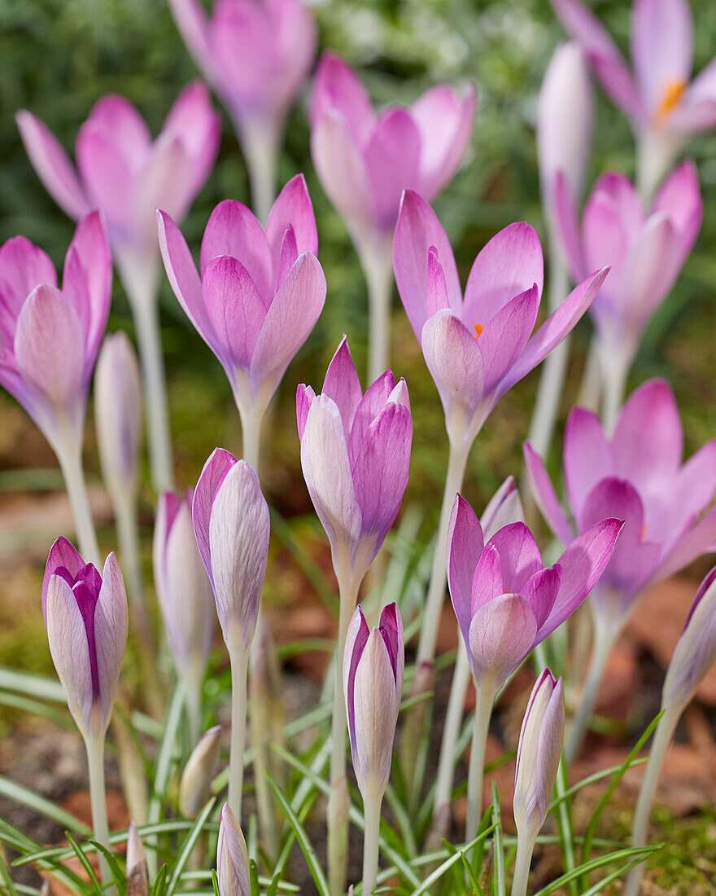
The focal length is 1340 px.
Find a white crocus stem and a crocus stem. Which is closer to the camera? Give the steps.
White crocus stem: at (151, 361), depth ≈ 36.0 cm
Crocus stem: at (449, 747), depth ≈ 28.6 cm
Comparison: 28.6 < 36.0
Answer: crocus stem
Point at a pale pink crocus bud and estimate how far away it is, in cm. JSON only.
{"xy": [373, 696], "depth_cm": 23.5}
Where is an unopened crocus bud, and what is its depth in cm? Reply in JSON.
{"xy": [85, 632], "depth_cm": 24.4}
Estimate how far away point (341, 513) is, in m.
0.24
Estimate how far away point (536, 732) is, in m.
0.24
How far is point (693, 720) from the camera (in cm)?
41.6
